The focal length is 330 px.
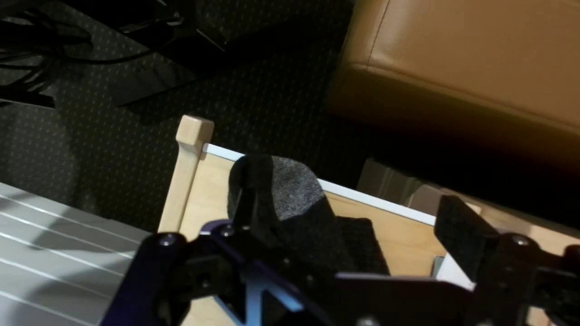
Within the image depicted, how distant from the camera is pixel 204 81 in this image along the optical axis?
3.323 feet

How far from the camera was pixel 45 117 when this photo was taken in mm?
1074

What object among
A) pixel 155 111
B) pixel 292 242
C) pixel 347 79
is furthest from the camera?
pixel 155 111

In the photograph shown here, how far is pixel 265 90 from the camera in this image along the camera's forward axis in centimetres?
100.4

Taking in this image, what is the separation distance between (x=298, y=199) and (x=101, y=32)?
3.390ft

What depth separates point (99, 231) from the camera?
2.779ft

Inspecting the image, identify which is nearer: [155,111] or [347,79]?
[347,79]

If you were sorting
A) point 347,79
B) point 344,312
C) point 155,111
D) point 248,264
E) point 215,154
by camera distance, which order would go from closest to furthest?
point 344,312 → point 248,264 → point 215,154 → point 347,79 → point 155,111

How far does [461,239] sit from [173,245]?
11.3cm

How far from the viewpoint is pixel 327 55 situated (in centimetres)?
98.2

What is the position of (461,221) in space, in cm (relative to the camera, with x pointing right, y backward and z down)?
(7.1, -13.9, 2.4)

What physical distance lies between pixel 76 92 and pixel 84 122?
0.096m

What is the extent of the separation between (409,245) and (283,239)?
0.133 meters

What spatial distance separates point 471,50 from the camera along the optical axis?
0.289 metres

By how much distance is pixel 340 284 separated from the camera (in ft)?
0.272

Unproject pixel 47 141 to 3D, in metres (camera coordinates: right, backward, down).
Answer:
(-0.792, -1.087, -0.076)

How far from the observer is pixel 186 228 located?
31.8 centimetres

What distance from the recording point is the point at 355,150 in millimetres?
1005

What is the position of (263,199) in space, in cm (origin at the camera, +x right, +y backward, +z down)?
(-2.3, -27.9, 2.9)

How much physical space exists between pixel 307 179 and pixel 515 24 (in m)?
0.222

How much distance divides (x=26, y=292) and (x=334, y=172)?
761mm

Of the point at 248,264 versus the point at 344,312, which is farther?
the point at 248,264

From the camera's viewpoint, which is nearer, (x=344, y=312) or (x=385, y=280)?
(x=344, y=312)
